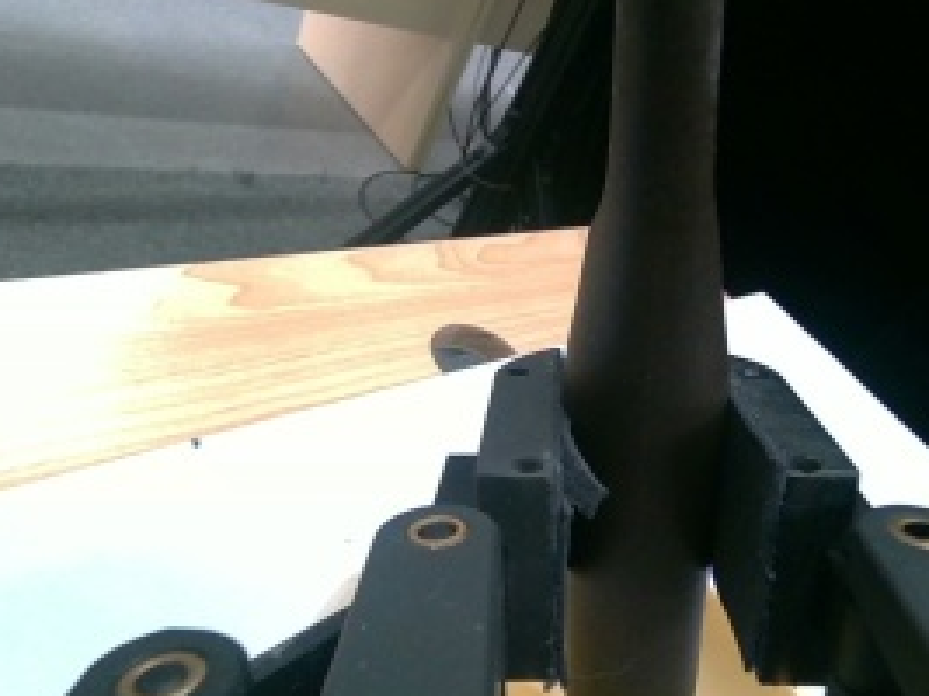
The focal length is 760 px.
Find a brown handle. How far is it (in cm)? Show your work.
Position in the image: (648, 370)
Endpoints: (565, 407), (725, 407)
Apparent size = 725 - 565 = 160 px
True size: about 1.9 cm
Distance = focal length * true size / apparent size = 760 * 1.9 / 160 = 9.0 cm
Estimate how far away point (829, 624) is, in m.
0.08
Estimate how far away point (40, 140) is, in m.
1.32
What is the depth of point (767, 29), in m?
1.13
